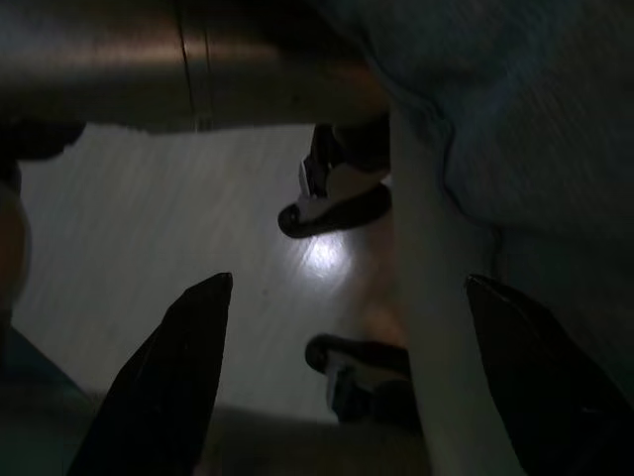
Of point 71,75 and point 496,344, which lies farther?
point 71,75

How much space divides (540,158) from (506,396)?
5.4 centimetres

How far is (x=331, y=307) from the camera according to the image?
0.661m

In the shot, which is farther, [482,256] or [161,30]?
[161,30]

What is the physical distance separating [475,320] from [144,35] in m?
0.181

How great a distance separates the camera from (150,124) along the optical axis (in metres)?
0.221

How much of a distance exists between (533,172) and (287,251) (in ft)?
2.005

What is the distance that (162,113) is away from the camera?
212 millimetres

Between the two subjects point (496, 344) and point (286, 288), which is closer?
point (496, 344)

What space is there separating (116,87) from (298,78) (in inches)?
3.50

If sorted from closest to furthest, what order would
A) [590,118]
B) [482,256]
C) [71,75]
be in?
[590,118]
[482,256]
[71,75]

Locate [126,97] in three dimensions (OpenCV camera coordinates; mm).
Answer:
(-94, -66, 196)

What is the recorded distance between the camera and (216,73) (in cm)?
19.9

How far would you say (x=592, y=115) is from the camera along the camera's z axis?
7.9cm

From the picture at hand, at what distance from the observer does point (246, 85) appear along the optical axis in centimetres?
20.8

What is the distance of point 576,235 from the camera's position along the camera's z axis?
0.306 feet

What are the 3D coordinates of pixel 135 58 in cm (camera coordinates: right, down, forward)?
(-8.4, -8.0, 18.3)

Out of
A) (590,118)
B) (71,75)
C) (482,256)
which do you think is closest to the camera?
(590,118)

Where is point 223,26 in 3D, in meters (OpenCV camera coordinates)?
(-0.044, -0.097, 0.188)

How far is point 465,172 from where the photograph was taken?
4.17 inches

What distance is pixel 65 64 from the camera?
0.177 m

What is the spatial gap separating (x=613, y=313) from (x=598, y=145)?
4.5cm
